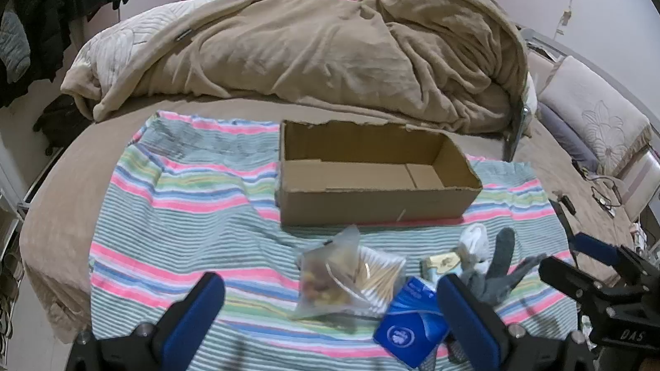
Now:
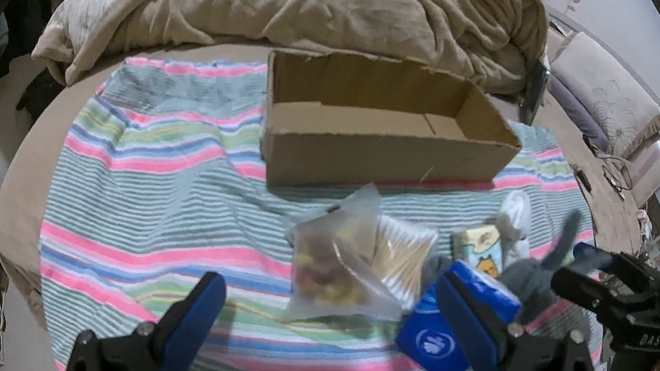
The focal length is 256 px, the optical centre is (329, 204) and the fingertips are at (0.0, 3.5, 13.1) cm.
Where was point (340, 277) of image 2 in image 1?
[332, 287]
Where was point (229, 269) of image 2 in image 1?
[255, 282]
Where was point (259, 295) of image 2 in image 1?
[277, 301]
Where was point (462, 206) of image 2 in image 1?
[432, 238]
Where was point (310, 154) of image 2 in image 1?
[312, 205]
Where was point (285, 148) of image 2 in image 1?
[295, 201]
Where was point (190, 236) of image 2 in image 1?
[225, 260]
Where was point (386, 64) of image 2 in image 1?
[372, 128]
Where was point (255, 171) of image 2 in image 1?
[272, 214]
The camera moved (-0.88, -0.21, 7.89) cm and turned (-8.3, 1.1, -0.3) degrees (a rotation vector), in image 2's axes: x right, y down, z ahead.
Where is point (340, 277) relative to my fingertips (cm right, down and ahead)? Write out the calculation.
Match in image 1: (332, 287)
Lens distortion: small
Corrected for the turn = (332, 287) rotated by (8.3, -1.1, 0.3) degrees = (327, 248)
Shift in y = 248 - 277 = -29 px
Pixels from centre = 248 - 204 = 44 px
Depth = (focal length * move down - pixels from centre * move ahead) / shift = (256 * (-0.21) - 44 * 7.89) / (-29) = (-53.76 - 347.16) / (-29) = -400.92 / (-29) = 13.8 cm
Right of the camera ~ 0.6 cm
Down from the camera ~ 4.1 cm
Offset = (right, down, depth) - fingertips = (0.6, 4.1, 13.8) - (0.0, 3.5, 13.1) = (0.6, 0.6, 0.7) cm
Between the fingers? maybe
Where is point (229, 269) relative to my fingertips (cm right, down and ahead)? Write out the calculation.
Match in image 1: (255, 282)
Lens distortion: too large to triangulate
Depth by eye ~ 15.3 cm
Right of the camera ~ -6.5 cm
Down from the camera ~ 4.2 cm
Offset = (right, down, depth) - fingertips = (-6.5, 4.2, 15.3) - (0.0, 3.5, 13.1) = (-6.5, 0.7, 2.2) cm
Between the fingers? no
